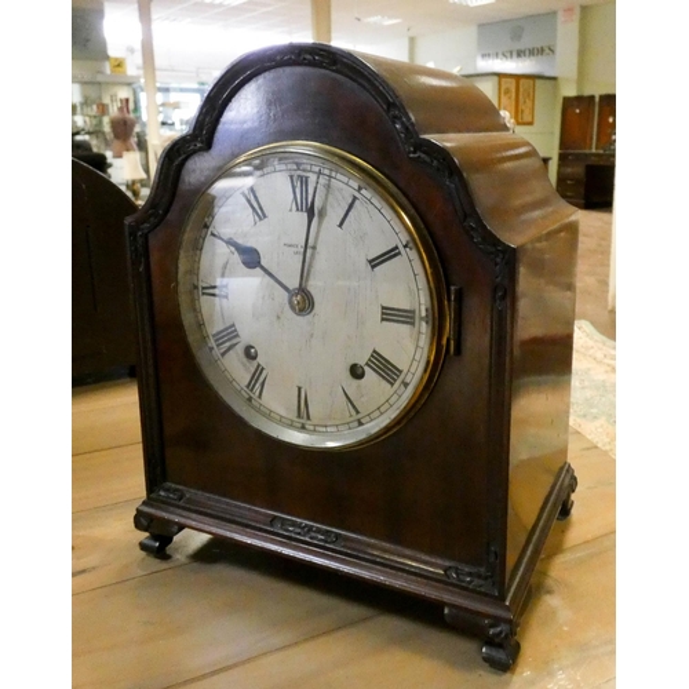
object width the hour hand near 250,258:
0.5 inches.
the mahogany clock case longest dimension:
13.3 inches.
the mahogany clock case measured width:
9.0 inches.
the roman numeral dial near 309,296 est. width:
6.6 inches.
